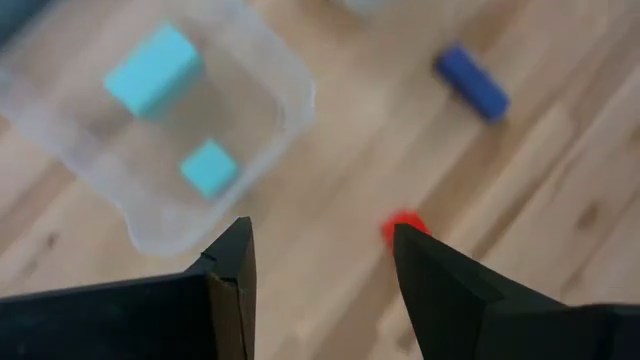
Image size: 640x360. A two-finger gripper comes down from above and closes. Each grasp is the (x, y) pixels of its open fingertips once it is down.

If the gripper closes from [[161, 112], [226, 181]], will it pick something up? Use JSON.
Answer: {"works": false, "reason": "finger_hits_object"}

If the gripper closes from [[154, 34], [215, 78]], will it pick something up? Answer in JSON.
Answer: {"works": true}

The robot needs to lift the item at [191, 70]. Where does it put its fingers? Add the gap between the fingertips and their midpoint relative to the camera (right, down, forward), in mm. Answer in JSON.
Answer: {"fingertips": [[132, 50], [196, 102]], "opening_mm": 58, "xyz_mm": [-118, -79, 241]}

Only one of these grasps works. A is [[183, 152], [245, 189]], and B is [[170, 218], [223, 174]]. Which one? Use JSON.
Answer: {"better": "A", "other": "finger_hits_object"}

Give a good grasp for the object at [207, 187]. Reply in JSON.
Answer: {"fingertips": [[190, 192], [241, 148]]}

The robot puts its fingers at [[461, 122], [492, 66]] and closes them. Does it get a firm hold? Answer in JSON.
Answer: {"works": true}

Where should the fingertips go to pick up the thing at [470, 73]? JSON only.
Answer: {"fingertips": [[453, 104], [484, 67]]}

